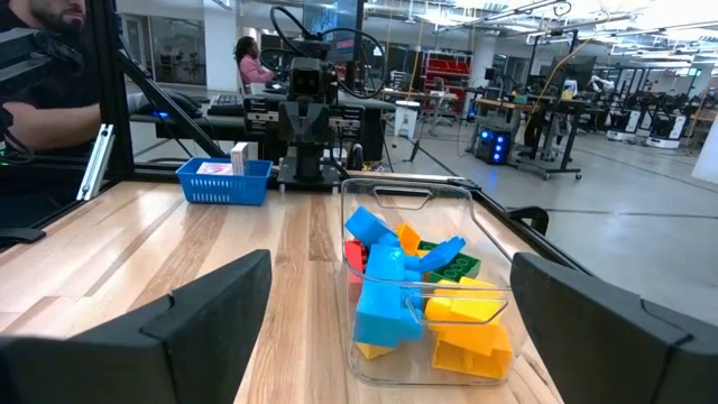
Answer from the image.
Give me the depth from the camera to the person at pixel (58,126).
738 mm
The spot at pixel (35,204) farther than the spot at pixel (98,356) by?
591 mm
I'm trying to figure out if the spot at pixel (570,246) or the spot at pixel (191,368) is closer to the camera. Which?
the spot at pixel (191,368)
